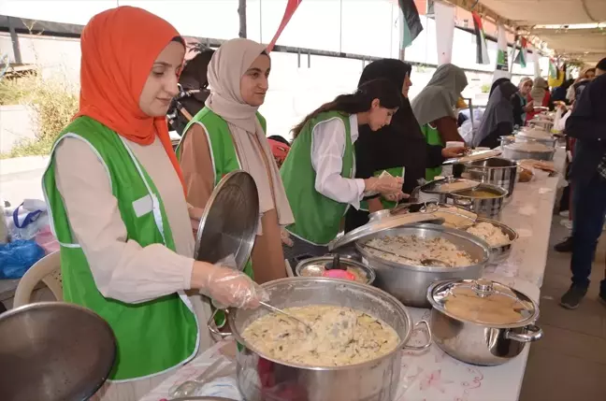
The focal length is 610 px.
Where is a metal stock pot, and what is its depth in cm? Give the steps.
Location: (477, 329)
Edges: (431, 309), (541, 336)
Span in pixels = sqrt((541 - 431)**2 + (336 - 309)**2) = 113 px
Real span ~ 28.2 cm
Depth = focal length * real span / span in pixels = 610 * 28.2 / 113 = 152.2 cm
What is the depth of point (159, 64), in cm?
155.8
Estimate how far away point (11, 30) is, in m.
2.581
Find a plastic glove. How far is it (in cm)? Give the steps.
Location: (232, 286)
Edges: (209, 273), (266, 299)
Span in pixels = sqrt((266 - 209)**2 + (299 - 273)**2) = 63 px
Real span ~ 14.4 cm
Depth = focal length * real span / span in pixels = 610 * 14.4 / 63 = 139.4 cm
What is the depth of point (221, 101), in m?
2.216
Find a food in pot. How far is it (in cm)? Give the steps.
Location: (324, 336)
Edges: (242, 335), (399, 338)
Span in pixels = sqrt((399 - 242)**2 + (338 - 335)**2) = 157 px
Real span ~ 38.5 cm
Depth = focal length * real span / span in pixels = 610 * 38.5 / 157 = 149.6 cm
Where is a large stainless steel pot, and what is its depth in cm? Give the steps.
Location: (423, 276)
Edges: (375, 272), (489, 250)
Span in pixels = sqrt((489 - 375)**2 + (272 - 250)**2) = 116 px
Real span ~ 34.1 cm
Depth = focal length * real span / span in pixels = 610 * 34.1 / 116 = 179.3 cm
